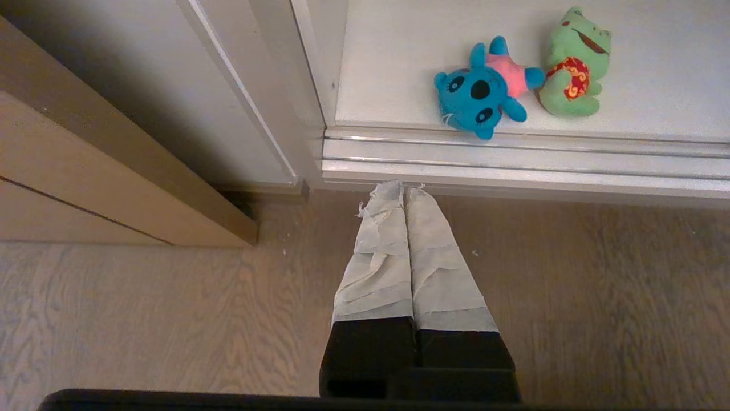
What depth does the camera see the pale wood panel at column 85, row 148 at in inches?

11.9

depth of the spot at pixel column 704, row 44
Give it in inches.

28.8

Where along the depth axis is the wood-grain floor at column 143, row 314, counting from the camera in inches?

27.4

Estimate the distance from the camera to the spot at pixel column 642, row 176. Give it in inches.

26.5

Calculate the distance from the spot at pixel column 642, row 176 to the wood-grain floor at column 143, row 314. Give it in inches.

38.0

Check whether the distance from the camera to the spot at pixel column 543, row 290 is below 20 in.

no

